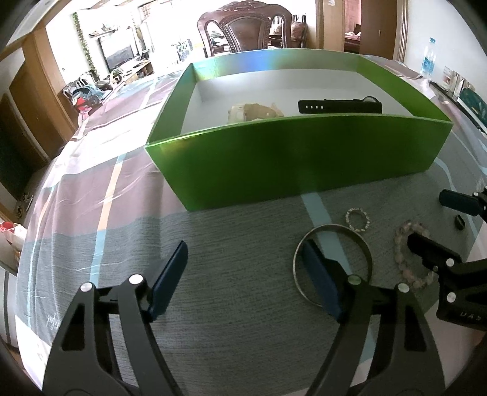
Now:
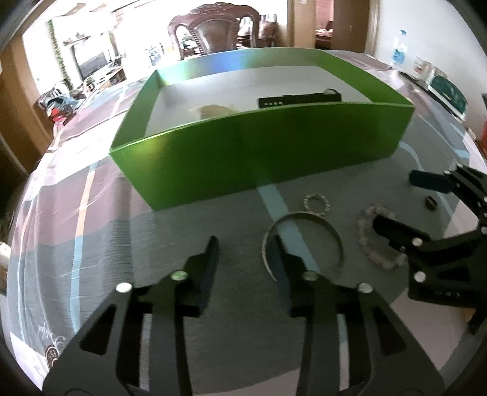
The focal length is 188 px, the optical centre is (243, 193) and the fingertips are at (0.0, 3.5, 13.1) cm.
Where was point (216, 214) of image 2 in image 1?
[257, 221]
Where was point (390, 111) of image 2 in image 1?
[429, 126]
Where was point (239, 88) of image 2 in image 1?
[278, 88]
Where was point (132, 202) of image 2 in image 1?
[164, 199]
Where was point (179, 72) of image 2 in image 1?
[216, 68]
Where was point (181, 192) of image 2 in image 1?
[218, 194]
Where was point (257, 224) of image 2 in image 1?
[299, 234]
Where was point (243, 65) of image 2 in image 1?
[282, 65]
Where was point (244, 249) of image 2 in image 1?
[286, 260]
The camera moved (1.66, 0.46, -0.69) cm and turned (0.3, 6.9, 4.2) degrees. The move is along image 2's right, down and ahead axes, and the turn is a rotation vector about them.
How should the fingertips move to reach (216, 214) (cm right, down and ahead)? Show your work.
Match in image 1: (257, 221)
Lens distortion: small
Corrected for the turn = (257, 221) rotated by (-0.3, -6.9, -4.2) degrees = (236, 222)
Parallax in x = 236 − 216 = 20 px
Pixels from centre = 236 − 243 = -7 px
Depth = (focal length × move right − pixels from centre × move ahead) / parallax = (188 × 1.66 − (-7) × (-0.69)) / 20 = (312.08 − 4.83) / 20 = 307.25 / 20 = 15.4 cm
Right of the camera = (x − centre x) × depth / focal length = (216 − 243) × 15.4 / 188 = -2.2 cm
Down from the camera = (y − centre y) × depth / focal length = (214 − 193) × 15.4 / 188 = 1.7 cm
Offset = (right, down, depth) − fingertips = (-2.2, 1.7, 15.4) − (0.0, 3.5, 13.1) = (-2.2, -1.8, 2.3) cm
Would closing now pinch that exact spot? no
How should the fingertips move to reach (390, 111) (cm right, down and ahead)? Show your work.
Match in image 1: (429, 126)
Lens distortion: too large to triangulate
Estimated depth ≈ 11.6 cm
Right of the camera ≈ 13.0 cm
Down from the camera ≈ -7.3 cm
Offset = (right, down, depth) − fingertips = (13.0, -7.3, 11.6) − (0.0, 3.5, 13.1) = (13.0, -10.8, -1.5) cm
Would closing now pinch that exact spot? no
